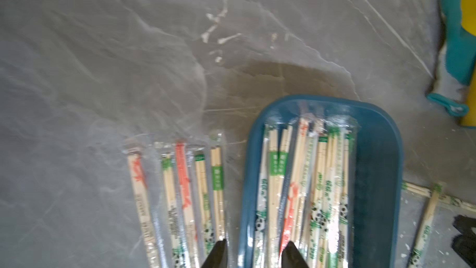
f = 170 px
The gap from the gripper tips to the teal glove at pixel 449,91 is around 360mm.
